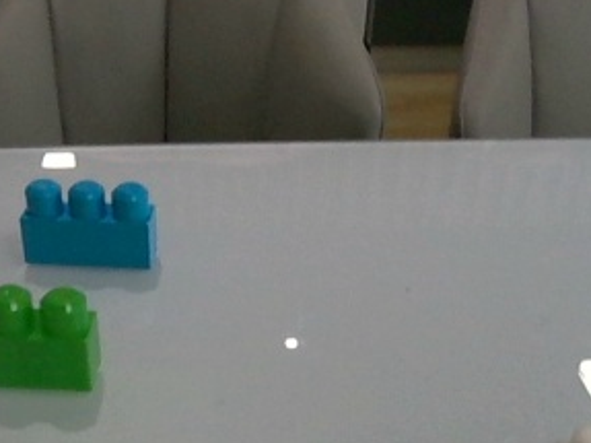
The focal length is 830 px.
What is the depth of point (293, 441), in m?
0.457
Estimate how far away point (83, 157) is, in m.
0.808
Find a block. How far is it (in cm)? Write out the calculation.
Location: (81, 229)
Edge pixels: (21, 222), (155, 226)
Size in the image = sqrt((155 - 21)^2 + (226 - 222)^2) = 134 px
Physical size: about 9.8 cm
Distance = focal length * physical size / size in the image = 830 * 9.8 / 134 = 60.7 cm
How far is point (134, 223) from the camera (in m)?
0.586
